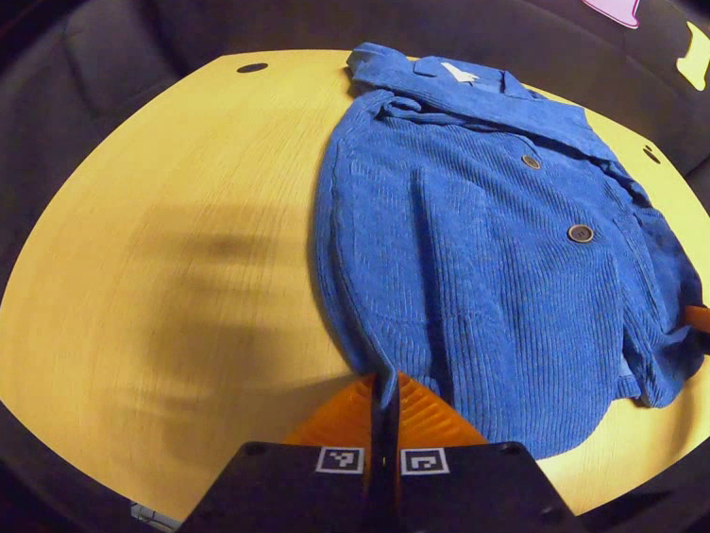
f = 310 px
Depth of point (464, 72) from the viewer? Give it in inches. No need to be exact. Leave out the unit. 16
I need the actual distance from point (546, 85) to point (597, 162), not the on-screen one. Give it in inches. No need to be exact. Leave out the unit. 13
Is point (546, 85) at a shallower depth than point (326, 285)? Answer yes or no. no
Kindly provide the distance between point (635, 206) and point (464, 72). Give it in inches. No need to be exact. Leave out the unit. 15
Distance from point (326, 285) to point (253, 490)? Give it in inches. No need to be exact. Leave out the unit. 5
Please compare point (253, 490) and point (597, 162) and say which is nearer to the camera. point (253, 490)
